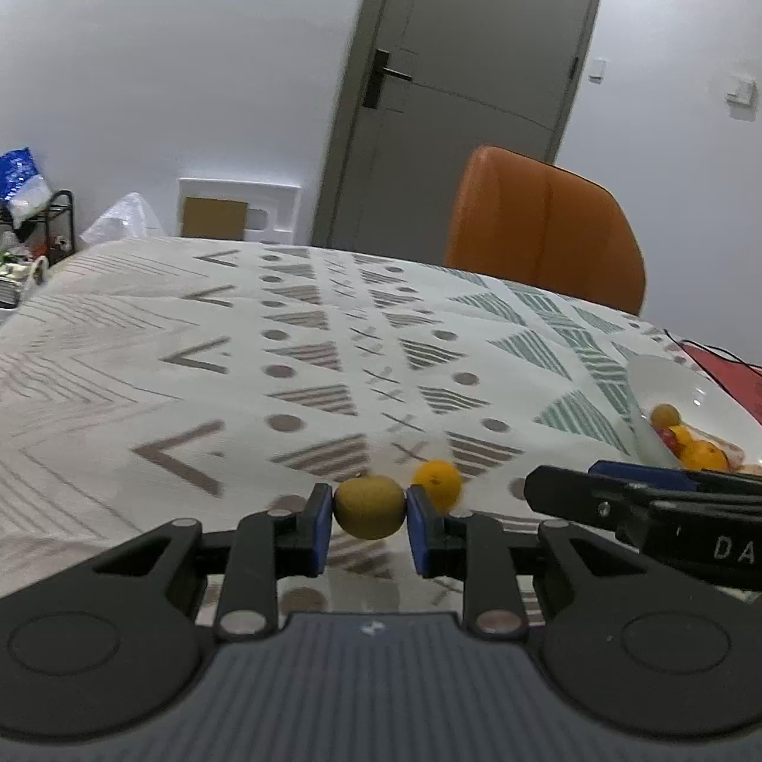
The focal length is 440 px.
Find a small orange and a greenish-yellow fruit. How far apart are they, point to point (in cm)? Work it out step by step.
Small orange: pixel (439, 477), depth ≈ 19.3 cm
Greenish-yellow fruit: pixel (368, 503), depth ≈ 13.3 cm
Difference across the image ≈ 3.2 cm
Depth difference = 19.3 − 13.3 = 6.0 cm
Total distance = √(difference across the image² + depth difference²) = √(3.2² + 6.0²) = 6.8 cm
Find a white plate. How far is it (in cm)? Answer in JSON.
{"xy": [657, 379], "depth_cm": 32.0}
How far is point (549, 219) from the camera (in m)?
0.73
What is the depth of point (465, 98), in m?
1.32
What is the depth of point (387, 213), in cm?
157.0
